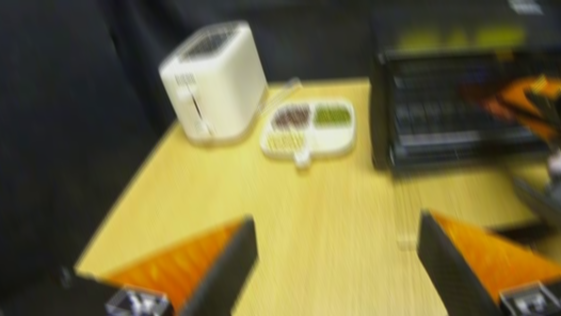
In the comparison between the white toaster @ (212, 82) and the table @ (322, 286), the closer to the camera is the table.
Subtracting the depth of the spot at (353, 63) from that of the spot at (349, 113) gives -14 cm.
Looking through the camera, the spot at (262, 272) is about 38 cm away.
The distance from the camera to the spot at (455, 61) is 32 cm.
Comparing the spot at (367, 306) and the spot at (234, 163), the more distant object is the spot at (234, 163).
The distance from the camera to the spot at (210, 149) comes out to 57 cm.
